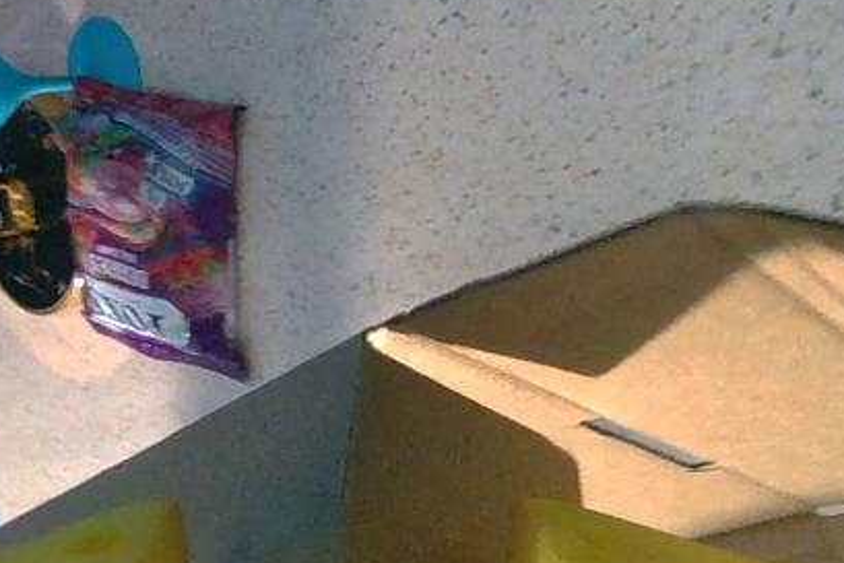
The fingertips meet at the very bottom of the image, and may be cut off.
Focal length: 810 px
Does the purple snack packet appear on the left or right relative to the tool tip?
left
The purple snack packet — how far ahead of the fingertips along the approach axis?
about 31.9 cm
